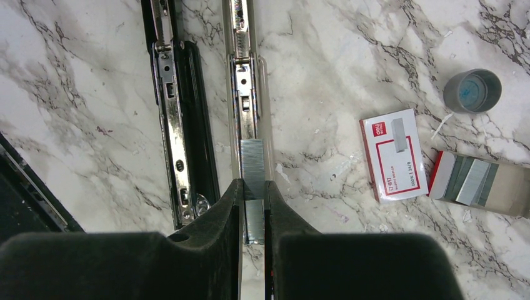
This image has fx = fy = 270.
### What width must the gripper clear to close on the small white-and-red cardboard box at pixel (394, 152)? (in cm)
4.1 cm

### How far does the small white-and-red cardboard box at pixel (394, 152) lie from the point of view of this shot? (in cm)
20.9 cm

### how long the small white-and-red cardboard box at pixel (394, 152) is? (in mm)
67 mm

